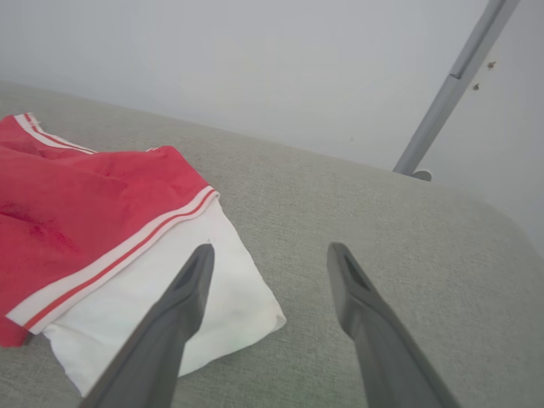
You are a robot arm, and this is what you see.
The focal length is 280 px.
Input: What's the depth of the spot at pixel <417, 234> in this frame (inches)? Just the number.
Output: 12.0
Input: Which is closer to where the photo was taken from, the spot at pixel <229, 183> or the spot at pixel <187, 275>?
Output: spot at pixel <187, 275>
Input: Between the spot at pixel <211, 13> and the spot at pixel <68, 144>, which is further from where the shot was taken?
Output: spot at pixel <211, 13>
Input: what depth is the spot at pixel <519, 243> at
In inches, please. Just the number.
Output: 13.5
Input: Please tell me the depth of the spot at pixel <48, 22> as seen from the camera. In inches, please. Just the number.
Output: 18.4
Input: If I drew a straight line from the spot at pixel <519, 243> to the spot at pixel <211, 13>, how long would it be (inches)? Just the number.
Output: 21.0
Input: How far from the spot at pixel <68, 144> is the spot at pixel <187, 275> (inches)? Just the number.
Output: 11.1
